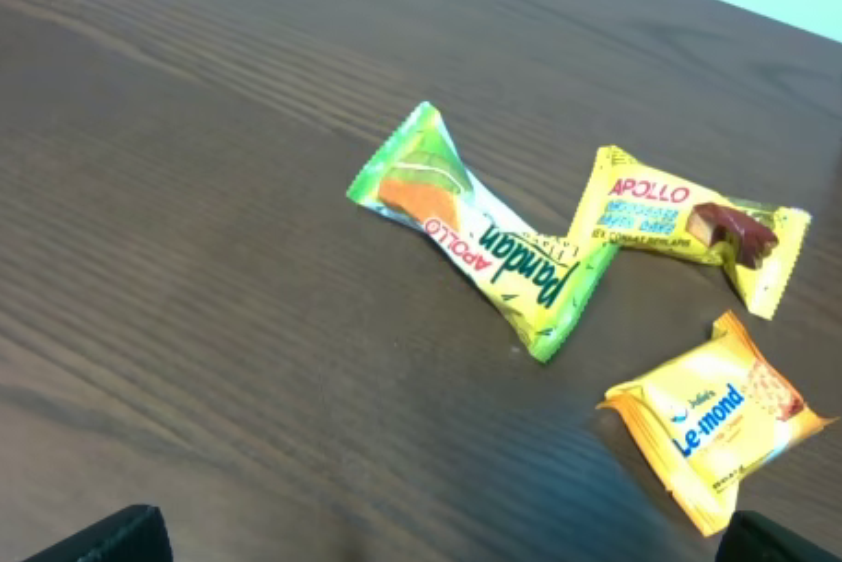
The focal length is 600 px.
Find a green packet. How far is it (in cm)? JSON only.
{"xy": [535, 271], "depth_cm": 24.0}
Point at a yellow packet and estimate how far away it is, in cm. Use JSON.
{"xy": [715, 411], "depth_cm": 21.9}
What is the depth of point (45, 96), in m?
0.30
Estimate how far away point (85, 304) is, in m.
0.23
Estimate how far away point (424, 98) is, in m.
0.35
